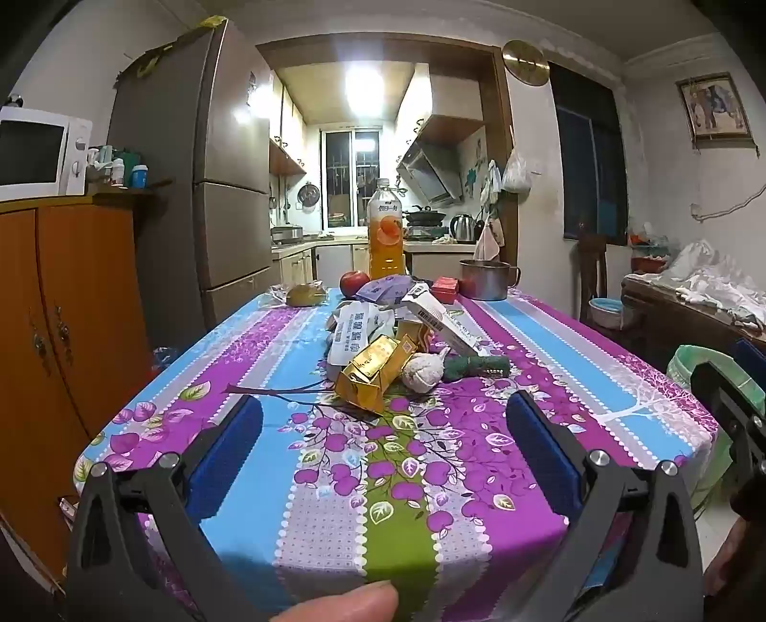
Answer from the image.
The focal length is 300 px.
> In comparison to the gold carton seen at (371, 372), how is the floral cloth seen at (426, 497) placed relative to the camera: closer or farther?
closer
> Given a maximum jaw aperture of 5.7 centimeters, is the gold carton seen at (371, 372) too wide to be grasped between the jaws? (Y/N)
N
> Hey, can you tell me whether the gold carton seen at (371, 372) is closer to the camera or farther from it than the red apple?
closer
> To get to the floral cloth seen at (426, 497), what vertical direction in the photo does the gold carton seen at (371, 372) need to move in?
down
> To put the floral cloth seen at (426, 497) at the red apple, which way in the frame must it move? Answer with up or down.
up
